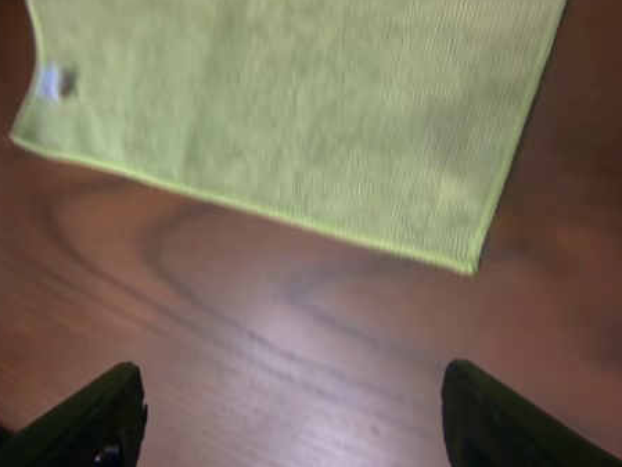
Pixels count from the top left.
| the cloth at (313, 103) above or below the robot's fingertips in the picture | above |
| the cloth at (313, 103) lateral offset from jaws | right 0.5 inches |
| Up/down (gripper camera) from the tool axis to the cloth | up |
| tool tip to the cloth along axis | 6.3 inches |
